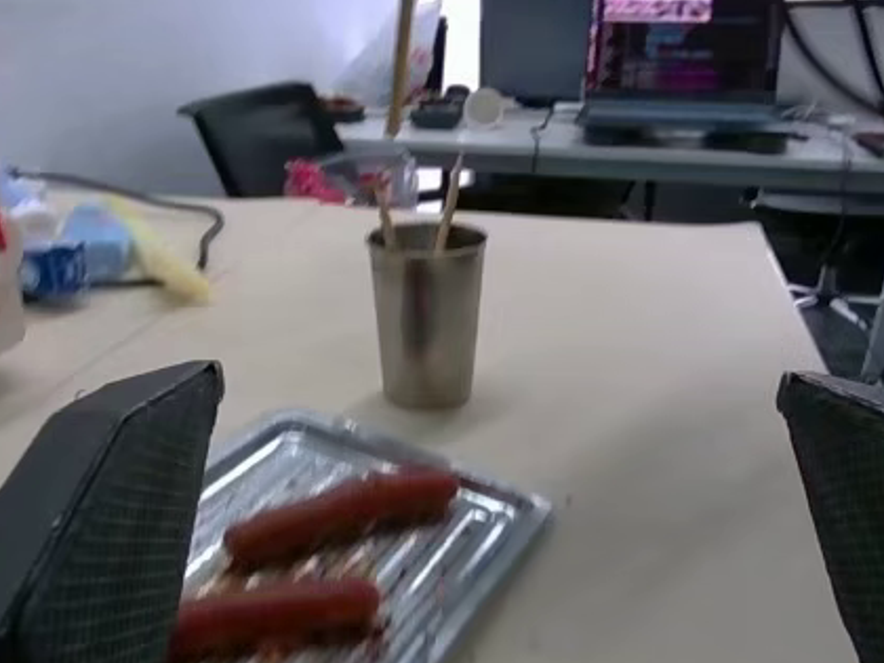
Q: Figure out the length of the cup located at (428, 293). Reply in plain English.
A: My estimate is 9.9 cm.
Q: Please work out how wide the cup located at (428, 293) is. Reply in plain English.
A: 5.1 cm
Q: From this vantage point, how far off is the cup located at (428, 293)? Reply in plain English.
A: It's about 40.1 cm away.
